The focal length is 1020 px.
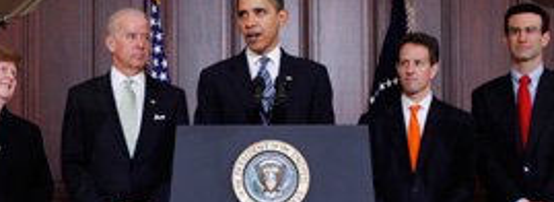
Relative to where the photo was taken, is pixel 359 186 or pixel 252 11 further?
pixel 252 11

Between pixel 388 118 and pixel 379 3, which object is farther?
pixel 379 3

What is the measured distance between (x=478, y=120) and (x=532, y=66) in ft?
0.97

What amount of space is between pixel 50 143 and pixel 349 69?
5.32ft

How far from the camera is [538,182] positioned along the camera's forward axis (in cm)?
405

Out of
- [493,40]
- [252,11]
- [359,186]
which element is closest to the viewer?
[359,186]

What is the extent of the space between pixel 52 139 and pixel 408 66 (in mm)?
2152

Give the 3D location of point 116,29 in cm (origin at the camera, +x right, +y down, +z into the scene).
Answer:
(-62, -27, 389)

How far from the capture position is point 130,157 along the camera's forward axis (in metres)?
3.83

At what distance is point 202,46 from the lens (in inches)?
211

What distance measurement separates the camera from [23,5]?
3.41 m

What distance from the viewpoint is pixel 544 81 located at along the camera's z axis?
415 centimetres

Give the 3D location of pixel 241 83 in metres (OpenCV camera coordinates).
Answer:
(-0.13, -0.06, 3.74)

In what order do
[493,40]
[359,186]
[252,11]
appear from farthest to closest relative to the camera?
1. [493,40]
2. [252,11]
3. [359,186]

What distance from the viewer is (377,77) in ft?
16.4

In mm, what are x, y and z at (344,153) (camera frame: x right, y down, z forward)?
(189, 148, 2876)

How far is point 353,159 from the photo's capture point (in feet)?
9.43

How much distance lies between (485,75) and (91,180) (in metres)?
2.41

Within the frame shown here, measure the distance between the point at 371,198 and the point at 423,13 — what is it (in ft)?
8.90

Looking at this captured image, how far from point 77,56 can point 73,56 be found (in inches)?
0.9

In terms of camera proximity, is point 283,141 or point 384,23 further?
point 384,23

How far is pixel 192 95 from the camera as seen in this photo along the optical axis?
17.5ft

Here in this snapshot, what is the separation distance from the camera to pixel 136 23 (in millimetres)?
3843
